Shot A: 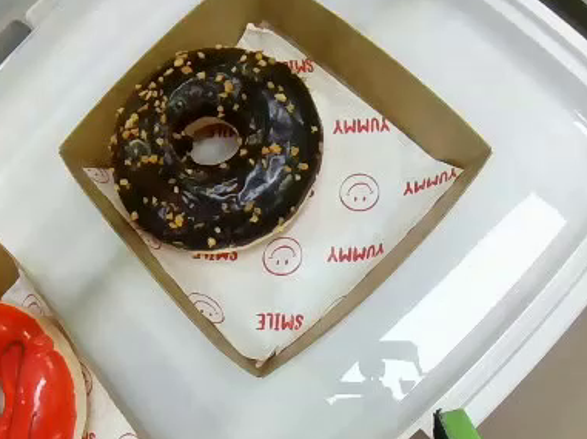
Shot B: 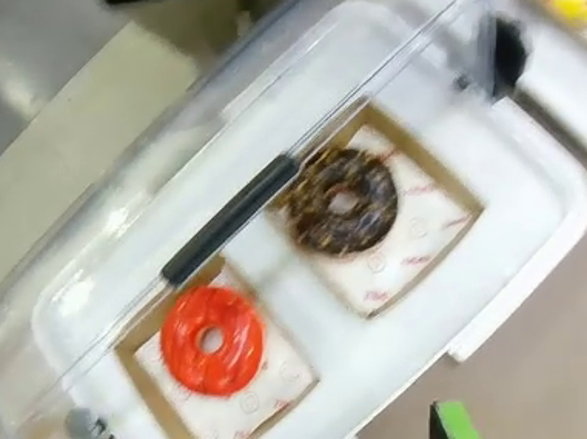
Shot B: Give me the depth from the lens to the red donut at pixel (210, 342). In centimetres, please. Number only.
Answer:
44.4
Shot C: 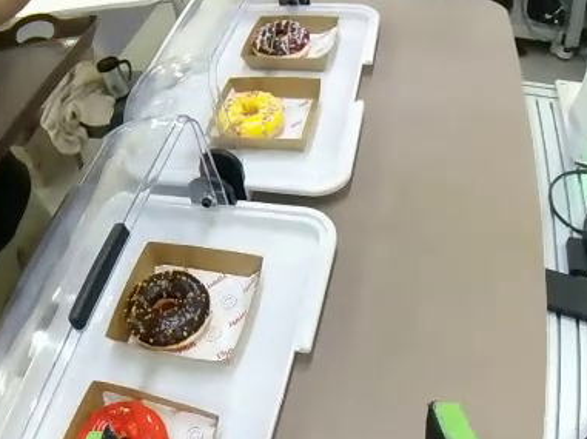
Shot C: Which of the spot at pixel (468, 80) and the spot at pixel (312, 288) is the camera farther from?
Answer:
spot at pixel (468, 80)
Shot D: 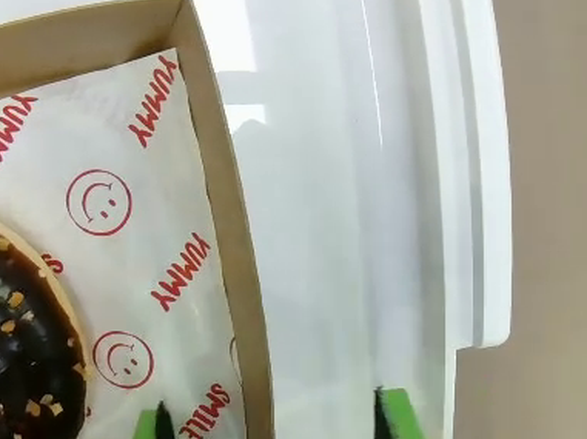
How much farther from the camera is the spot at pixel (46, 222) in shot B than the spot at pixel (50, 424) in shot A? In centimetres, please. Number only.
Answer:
130.5
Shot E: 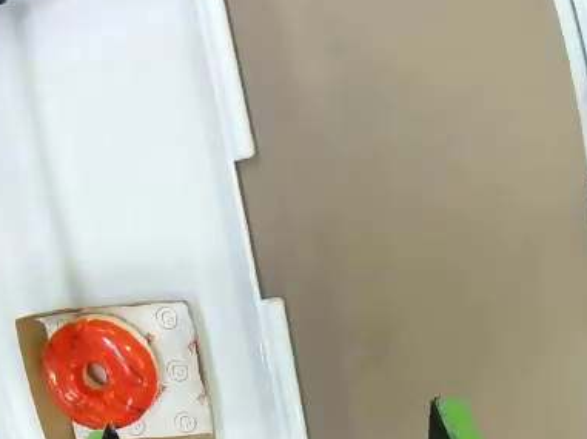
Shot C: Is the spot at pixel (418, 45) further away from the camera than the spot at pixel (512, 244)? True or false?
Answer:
True.
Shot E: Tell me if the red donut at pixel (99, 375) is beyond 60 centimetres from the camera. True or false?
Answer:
False.
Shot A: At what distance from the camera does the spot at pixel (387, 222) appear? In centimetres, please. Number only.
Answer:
23.9
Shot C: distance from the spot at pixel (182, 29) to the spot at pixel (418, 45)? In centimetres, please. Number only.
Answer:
41.8
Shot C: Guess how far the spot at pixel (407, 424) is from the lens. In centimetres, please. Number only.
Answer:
49.9
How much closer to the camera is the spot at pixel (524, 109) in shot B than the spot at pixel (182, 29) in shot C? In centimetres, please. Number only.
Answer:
20.0
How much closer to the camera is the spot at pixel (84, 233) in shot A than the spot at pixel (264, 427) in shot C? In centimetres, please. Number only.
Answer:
24.4
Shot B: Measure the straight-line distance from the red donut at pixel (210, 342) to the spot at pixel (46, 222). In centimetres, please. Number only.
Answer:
125.7
